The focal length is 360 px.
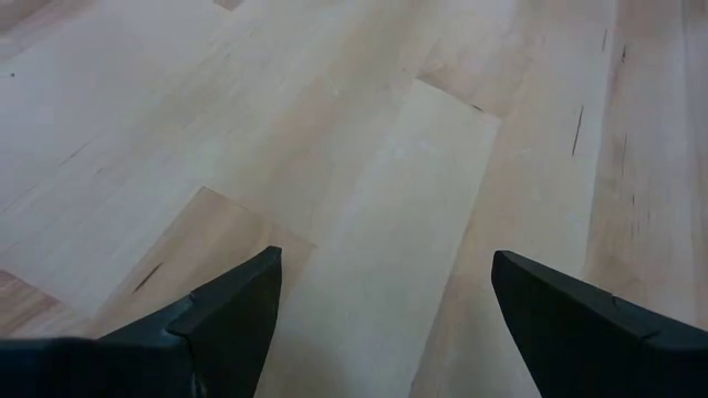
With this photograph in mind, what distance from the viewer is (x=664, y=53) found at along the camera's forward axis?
8.02 inches

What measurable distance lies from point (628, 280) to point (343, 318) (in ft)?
0.353

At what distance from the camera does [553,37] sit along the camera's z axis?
7.54 inches

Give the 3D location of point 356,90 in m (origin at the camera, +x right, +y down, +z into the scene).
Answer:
(0.000, -0.047, 0.149)

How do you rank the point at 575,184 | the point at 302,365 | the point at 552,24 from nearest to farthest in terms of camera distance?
the point at 302,365 → the point at 575,184 → the point at 552,24

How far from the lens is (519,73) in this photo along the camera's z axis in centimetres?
17.3

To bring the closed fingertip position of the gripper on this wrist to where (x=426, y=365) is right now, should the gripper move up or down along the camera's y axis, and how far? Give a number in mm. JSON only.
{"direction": "down", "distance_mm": 29}

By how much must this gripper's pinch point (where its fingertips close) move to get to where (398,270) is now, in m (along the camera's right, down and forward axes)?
(0.004, 0.003, 0.007)

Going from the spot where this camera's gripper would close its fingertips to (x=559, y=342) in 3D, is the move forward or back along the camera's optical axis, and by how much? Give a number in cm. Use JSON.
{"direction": "back", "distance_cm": 3.2}

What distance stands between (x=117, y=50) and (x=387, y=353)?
14.7 centimetres

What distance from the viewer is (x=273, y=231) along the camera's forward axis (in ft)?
0.378

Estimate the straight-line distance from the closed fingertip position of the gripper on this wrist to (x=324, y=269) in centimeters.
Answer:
2.1

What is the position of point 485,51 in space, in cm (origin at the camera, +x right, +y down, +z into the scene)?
(6.3, -7.5, 17.5)

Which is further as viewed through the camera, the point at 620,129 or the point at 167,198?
the point at 620,129

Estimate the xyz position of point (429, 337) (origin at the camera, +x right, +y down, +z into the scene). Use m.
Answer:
(0.022, 0.041, 0.109)

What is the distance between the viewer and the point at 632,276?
0.132 metres

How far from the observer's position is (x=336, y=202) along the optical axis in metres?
0.124

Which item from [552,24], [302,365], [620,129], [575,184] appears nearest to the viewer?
[302,365]

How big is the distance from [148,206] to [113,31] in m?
0.080

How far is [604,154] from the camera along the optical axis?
159 millimetres

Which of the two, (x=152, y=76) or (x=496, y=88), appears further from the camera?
(x=496, y=88)

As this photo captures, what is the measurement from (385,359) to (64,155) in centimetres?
11.9

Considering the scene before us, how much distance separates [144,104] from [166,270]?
6.3 centimetres

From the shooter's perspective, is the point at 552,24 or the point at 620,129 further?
the point at 552,24

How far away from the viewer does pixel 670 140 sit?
6.71 inches

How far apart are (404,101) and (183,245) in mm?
101

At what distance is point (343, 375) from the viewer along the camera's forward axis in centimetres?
10.0
